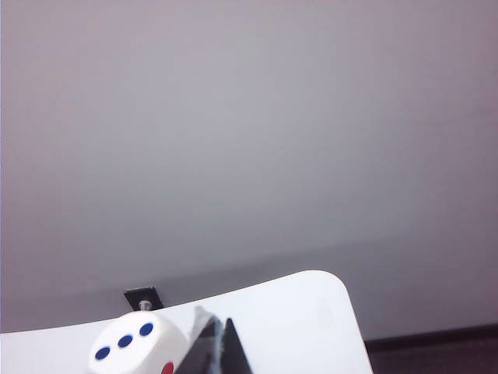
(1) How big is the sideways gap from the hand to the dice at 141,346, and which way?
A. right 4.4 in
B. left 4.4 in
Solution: B
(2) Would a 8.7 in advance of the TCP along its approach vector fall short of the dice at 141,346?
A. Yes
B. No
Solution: B
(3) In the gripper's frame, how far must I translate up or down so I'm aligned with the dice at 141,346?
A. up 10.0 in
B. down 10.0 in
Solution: B
